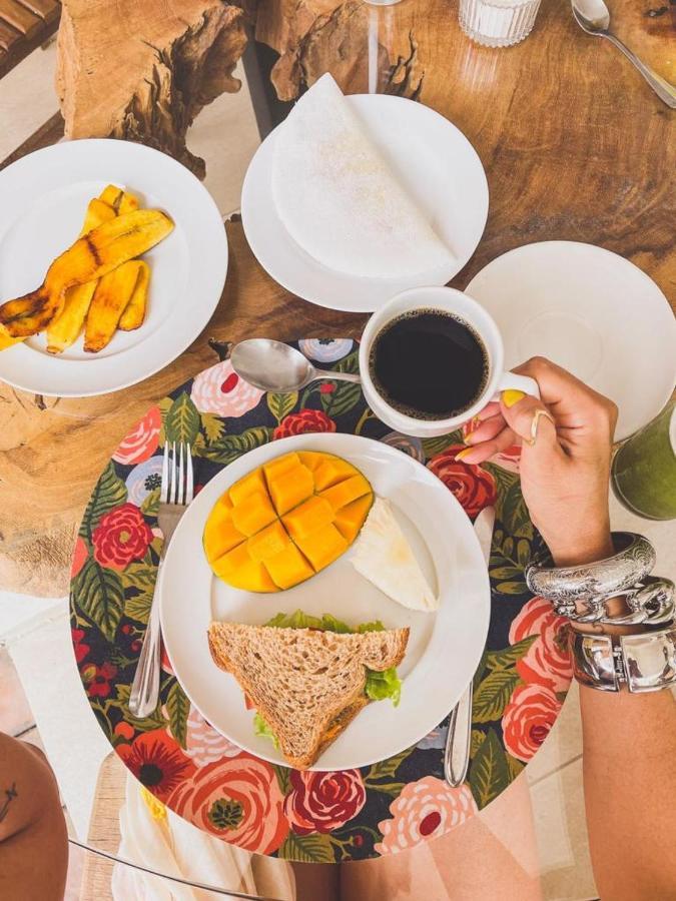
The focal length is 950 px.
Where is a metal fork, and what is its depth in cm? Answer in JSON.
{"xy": [167, 526], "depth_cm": 70.2}
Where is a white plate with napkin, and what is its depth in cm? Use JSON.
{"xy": [364, 199], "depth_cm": 71.6}
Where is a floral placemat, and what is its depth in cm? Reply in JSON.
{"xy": [234, 772], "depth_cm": 67.4}
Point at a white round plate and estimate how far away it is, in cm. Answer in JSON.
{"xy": [340, 597], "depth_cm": 69.0}
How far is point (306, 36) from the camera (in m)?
0.804
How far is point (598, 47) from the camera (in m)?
0.786
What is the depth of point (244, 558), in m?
0.672
